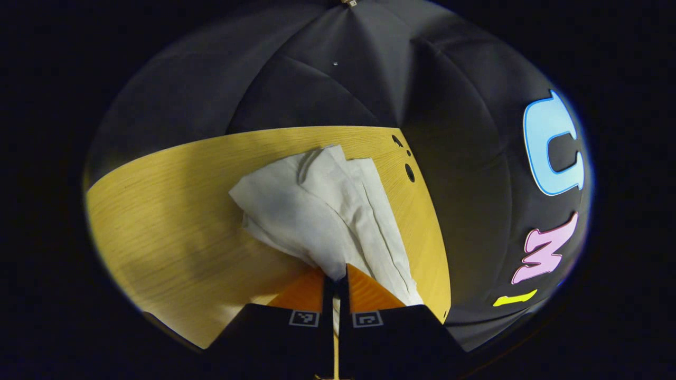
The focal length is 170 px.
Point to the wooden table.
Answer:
[158,211]

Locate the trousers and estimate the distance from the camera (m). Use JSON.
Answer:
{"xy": [322, 211], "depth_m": 0.127}

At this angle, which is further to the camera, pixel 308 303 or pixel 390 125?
pixel 390 125

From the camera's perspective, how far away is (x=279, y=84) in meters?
0.313

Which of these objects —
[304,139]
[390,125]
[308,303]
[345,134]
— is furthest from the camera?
[390,125]

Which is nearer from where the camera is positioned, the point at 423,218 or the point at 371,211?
the point at 371,211

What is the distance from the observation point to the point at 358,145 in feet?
0.781

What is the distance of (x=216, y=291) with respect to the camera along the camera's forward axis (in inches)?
2.46

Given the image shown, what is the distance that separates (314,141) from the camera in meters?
0.167

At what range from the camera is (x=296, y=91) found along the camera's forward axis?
34.6cm

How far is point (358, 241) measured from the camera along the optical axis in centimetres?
16.0

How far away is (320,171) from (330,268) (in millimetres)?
86

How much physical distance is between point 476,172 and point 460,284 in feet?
1.873

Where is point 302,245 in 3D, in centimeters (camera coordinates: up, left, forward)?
(-3.9, 2.3, 10.4)

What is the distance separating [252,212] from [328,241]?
2.29 inches

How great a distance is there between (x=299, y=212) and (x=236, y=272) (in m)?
0.062

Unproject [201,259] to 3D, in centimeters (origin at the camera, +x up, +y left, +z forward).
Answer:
(-4.2, 7.6, 6.4)

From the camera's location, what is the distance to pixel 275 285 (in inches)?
3.61

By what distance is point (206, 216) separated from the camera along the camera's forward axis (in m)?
0.075
